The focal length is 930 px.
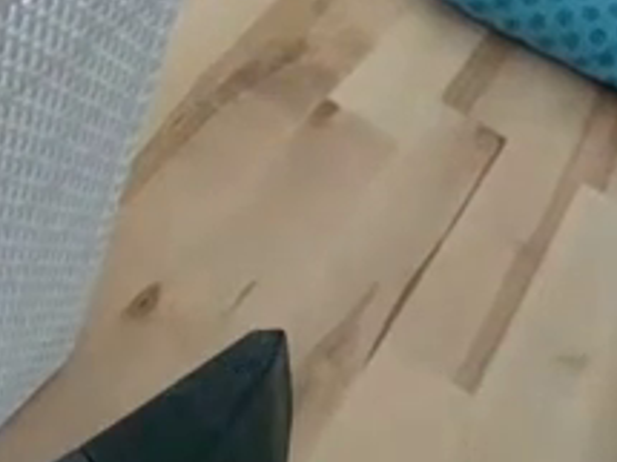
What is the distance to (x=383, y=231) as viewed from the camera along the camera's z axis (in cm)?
42.1

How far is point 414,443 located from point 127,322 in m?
0.12

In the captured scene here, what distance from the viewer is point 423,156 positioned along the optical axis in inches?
18.04

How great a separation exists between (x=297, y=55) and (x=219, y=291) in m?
0.16

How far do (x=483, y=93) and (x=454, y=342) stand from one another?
0.555 ft

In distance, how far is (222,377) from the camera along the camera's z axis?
9.4cm

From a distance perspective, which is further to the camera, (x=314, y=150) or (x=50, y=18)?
(x=314, y=150)

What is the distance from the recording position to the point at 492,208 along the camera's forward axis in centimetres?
44.7

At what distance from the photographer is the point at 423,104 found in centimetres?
48.2

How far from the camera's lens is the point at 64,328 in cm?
31.0

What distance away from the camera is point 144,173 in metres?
0.41

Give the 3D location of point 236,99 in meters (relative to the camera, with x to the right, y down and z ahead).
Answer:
(-0.033, -0.063, 0.448)

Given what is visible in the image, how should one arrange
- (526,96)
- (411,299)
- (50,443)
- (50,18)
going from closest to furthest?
1. (50,18)
2. (50,443)
3. (411,299)
4. (526,96)

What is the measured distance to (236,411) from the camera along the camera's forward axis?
0.08m

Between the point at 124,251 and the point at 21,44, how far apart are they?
21.2 centimetres

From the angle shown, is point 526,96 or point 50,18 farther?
point 526,96

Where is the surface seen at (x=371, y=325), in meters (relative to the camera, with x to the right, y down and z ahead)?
(0.027, 0.039, 0.386)

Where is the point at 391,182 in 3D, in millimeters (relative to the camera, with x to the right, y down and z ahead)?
(41, -23, 441)

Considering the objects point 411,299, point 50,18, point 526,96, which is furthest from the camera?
point 526,96

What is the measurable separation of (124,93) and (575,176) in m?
0.31

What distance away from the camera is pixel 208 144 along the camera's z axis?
0.42 m

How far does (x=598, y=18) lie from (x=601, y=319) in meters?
0.19
